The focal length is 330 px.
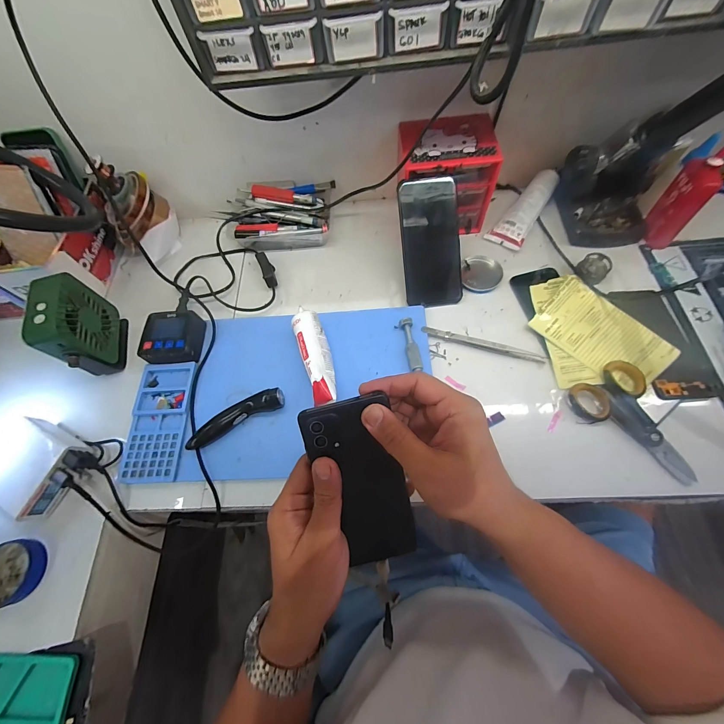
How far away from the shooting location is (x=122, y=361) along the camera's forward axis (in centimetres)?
45.5

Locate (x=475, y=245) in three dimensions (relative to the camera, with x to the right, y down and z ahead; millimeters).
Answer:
(177, -181, 506)

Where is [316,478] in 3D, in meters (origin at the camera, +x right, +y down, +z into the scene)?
(-0.036, 0.092, 0.257)

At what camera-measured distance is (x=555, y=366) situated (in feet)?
1.33

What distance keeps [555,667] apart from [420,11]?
597mm

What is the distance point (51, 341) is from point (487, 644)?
55.9 centimetres

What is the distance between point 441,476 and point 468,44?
1.235 feet

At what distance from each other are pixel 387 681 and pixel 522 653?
0.14 m

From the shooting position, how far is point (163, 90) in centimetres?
42.7

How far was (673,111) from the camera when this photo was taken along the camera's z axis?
0.36 m

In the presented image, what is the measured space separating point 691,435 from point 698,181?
31.4 centimetres

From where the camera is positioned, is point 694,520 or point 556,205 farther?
point 694,520

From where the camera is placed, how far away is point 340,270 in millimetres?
509

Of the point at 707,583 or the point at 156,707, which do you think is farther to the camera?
the point at 707,583

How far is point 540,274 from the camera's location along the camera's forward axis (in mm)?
456

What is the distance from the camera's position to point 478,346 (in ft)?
1.41

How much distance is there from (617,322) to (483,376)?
0.17 m

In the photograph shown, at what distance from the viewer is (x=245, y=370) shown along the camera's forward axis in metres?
0.43

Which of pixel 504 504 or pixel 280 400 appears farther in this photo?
pixel 280 400

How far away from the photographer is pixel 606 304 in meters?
0.40

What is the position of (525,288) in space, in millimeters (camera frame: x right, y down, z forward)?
(225, -102, 450)

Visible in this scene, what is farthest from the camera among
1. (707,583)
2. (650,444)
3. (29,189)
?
(707,583)

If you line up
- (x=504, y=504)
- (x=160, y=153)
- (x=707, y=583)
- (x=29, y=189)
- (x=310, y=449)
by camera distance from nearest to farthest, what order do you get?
(x=504, y=504) → (x=310, y=449) → (x=29, y=189) → (x=160, y=153) → (x=707, y=583)
